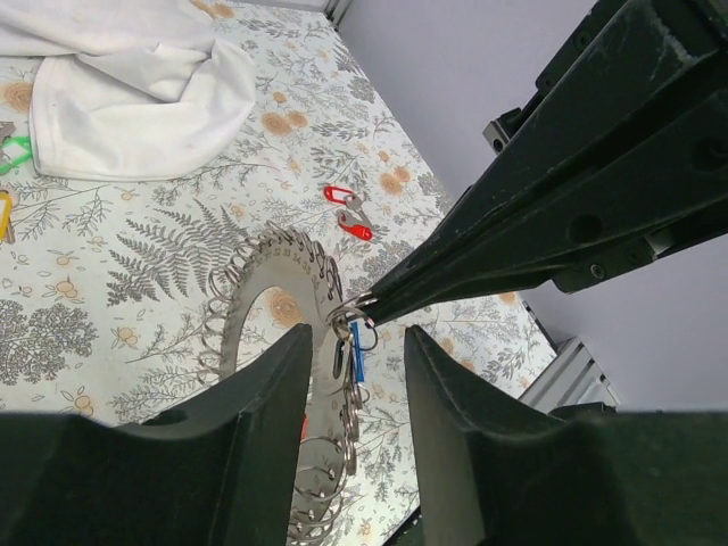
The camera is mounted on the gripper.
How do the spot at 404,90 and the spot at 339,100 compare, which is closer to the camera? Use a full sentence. Checking the spot at 404,90 against the spot at 339,100, the one with less depth is the spot at 339,100.
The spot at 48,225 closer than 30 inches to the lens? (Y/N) Y
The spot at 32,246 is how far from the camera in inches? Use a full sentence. The depth at the spot at 32,246 is 13.9 inches.
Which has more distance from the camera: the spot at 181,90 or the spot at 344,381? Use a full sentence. Between the spot at 181,90 and the spot at 344,381, the one that lies farther from the camera is the spot at 181,90.
